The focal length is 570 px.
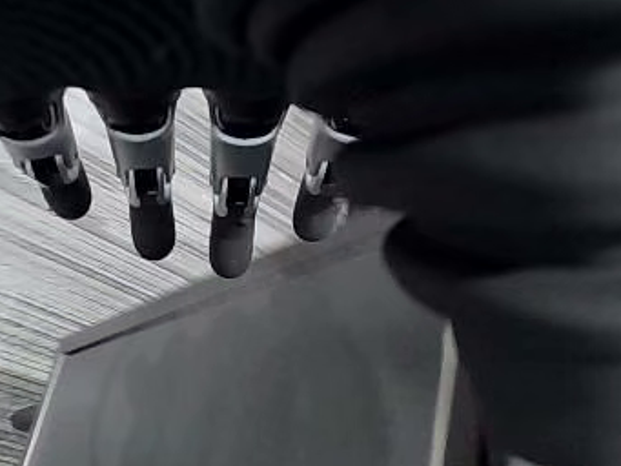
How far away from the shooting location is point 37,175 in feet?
0.481

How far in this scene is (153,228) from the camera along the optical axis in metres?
0.170

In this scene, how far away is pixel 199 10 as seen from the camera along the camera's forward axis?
0.068 metres

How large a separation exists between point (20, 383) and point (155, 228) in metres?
0.524

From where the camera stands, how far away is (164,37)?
75mm

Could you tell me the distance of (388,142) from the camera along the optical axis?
65 mm

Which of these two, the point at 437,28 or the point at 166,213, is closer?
the point at 437,28

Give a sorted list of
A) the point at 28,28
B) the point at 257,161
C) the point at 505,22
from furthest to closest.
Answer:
1. the point at 257,161
2. the point at 28,28
3. the point at 505,22

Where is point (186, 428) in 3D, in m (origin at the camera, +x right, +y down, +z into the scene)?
(-0.055, 0.089, 0.244)

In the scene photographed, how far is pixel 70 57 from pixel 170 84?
0.014m

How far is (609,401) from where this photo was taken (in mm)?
61

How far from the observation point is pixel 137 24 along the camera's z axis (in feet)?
0.237

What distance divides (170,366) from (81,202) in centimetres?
13.5

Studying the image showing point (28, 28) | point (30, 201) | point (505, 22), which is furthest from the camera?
point (30, 201)

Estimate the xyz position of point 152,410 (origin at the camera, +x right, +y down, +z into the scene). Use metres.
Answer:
(-0.080, 0.090, 0.271)

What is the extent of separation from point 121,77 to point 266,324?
17.3 cm

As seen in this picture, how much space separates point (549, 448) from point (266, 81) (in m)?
0.060

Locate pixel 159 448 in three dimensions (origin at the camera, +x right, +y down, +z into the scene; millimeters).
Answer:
(-70, 101, 249)

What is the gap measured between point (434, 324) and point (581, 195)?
0.136 metres

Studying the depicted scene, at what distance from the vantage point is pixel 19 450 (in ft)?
1.852

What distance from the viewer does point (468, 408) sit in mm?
159

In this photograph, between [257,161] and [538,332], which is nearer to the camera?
[538,332]

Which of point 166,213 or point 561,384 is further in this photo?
point 166,213
